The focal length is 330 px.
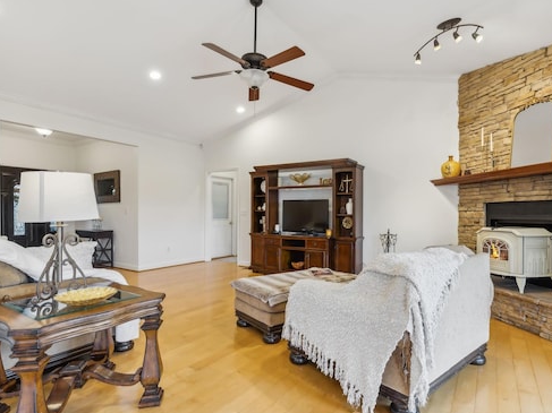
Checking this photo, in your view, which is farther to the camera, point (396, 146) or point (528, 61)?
point (396, 146)

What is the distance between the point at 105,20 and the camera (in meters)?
3.62

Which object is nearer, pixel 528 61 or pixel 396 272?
pixel 396 272

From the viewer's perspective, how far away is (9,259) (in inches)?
85.6

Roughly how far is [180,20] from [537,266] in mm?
4492

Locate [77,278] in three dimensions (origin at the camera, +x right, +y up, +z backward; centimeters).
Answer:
(-141, -52, -246)

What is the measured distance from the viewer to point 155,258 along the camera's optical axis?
653cm

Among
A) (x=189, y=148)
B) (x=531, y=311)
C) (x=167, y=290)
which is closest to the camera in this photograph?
(x=531, y=311)

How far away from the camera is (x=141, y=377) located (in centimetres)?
191

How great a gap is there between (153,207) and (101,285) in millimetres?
4476

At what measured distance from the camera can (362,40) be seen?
3957 mm

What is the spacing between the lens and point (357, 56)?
4.47 metres

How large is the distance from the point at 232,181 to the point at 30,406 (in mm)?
6855

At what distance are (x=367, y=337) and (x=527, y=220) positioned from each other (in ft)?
9.20

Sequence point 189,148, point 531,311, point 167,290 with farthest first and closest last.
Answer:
1. point 189,148
2. point 167,290
3. point 531,311

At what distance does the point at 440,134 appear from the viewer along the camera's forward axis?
4464 mm

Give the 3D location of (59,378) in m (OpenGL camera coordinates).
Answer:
(-1.22, -0.98, -1.93)

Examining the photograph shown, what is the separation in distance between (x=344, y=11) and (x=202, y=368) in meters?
3.57

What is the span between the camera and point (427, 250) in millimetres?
1953

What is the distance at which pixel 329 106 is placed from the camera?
5643mm

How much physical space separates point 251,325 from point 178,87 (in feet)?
12.1

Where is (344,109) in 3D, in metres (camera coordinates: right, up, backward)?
(1.16, 1.63, -5.47)

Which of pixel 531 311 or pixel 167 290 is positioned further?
pixel 167 290
